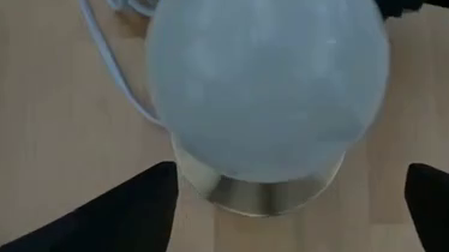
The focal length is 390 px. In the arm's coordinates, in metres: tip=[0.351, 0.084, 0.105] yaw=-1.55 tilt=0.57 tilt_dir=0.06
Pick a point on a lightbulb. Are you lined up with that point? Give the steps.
Lightbulb: at (268, 54)
Going straight down, the gripper lands at: (289, 177)
Error right in the image ≈ -0.006 m
Error up in the image ≈ 0.025 m
Image right, in the arm's axes = (cos(yaw), sin(yaw)) = (cos(-1.55), sin(-1.55)) = (0.021, -1.000)
Image up, in the arm's axes = (-sin(yaw), cos(yaw)) = (1.000, 0.021)
Move = error right · image right + error up · image up = -0.006 · (0.021, -1.000) + 0.025 · (1.000, 0.021) = (0.025, 0.007) m
New position = tip + move = (0.351, 0.084) + (0.025, 0.007) = (0.376, 0.091) m
Distance to move = √(0.025² + 0.007²) = 0.026 m
Lined up (within 0.02 m)? 0.026 ≥ 0.02, so no
